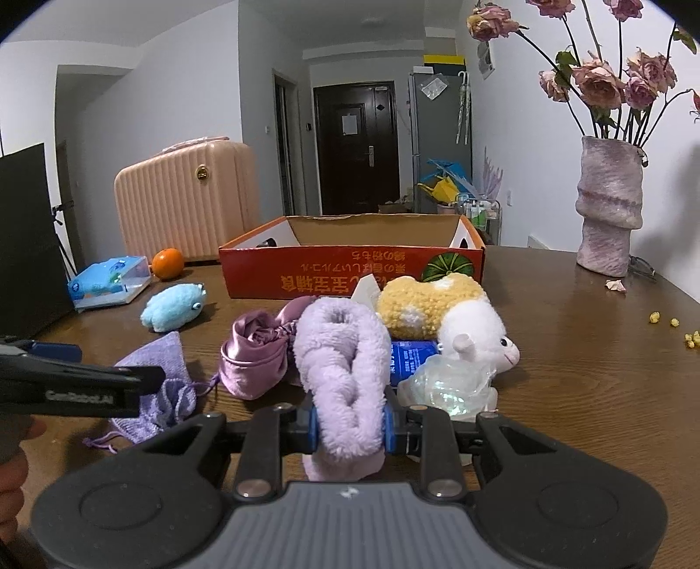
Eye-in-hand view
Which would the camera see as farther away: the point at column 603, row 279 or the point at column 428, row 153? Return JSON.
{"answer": "point at column 428, row 153"}

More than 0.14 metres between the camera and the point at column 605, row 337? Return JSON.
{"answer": true}

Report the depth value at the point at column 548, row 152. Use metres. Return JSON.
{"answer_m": 1.045}

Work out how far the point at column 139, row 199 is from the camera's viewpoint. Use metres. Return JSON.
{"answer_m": 0.539}

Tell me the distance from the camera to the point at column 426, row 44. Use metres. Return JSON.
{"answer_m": 2.674}

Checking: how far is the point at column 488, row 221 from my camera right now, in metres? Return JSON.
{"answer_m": 1.897}

